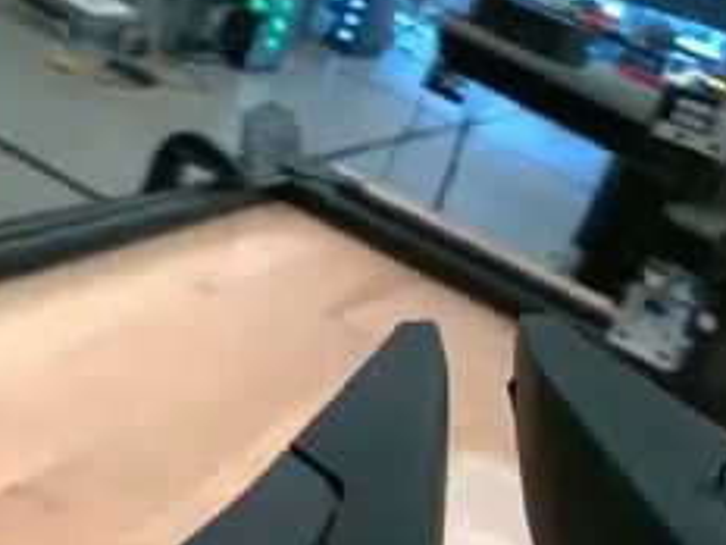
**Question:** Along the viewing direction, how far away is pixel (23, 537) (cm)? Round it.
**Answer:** 37

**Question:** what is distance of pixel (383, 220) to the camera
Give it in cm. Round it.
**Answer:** 83

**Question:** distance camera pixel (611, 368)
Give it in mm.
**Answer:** 91

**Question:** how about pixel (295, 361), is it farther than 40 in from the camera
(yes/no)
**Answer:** No

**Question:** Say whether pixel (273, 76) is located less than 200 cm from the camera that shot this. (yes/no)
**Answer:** No

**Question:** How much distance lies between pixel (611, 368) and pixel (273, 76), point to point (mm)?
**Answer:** 4614

